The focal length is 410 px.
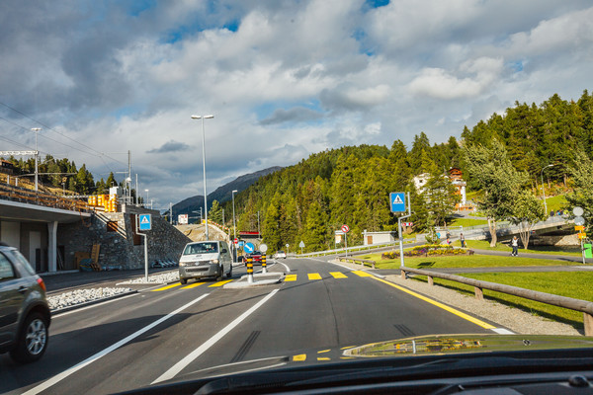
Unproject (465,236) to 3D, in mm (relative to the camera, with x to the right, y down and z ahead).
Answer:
(27849, 6452, 67250)

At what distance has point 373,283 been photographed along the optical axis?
619 inches

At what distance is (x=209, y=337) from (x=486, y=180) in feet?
172

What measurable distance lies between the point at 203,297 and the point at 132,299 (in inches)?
108

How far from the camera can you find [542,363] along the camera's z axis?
2.21 meters

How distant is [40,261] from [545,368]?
45.6 metres

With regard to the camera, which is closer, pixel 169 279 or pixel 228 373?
pixel 228 373

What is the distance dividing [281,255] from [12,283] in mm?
65817

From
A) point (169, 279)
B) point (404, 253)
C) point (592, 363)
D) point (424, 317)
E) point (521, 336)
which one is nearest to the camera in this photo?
point (592, 363)

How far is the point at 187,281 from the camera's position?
2083 centimetres

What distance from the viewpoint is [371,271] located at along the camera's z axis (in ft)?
77.0

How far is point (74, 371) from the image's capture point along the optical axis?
5.32 metres

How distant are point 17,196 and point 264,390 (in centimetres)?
3553

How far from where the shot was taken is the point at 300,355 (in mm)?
3301

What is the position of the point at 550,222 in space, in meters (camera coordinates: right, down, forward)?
(37.07, 3.69, 59.50)

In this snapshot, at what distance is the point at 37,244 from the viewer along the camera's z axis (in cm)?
3894

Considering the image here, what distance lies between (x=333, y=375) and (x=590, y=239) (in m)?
41.6

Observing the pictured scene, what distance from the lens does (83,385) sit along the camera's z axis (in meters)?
4.67

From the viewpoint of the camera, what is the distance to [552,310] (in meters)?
9.51

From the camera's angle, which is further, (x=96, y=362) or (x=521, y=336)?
(x=96, y=362)

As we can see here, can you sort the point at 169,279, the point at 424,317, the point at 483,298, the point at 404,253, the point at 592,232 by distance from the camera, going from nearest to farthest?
the point at 424,317, the point at 483,298, the point at 169,279, the point at 592,232, the point at 404,253

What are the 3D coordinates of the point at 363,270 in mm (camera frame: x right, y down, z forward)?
(4081, 4443, 24891)

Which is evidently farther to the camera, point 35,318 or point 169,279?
point 169,279
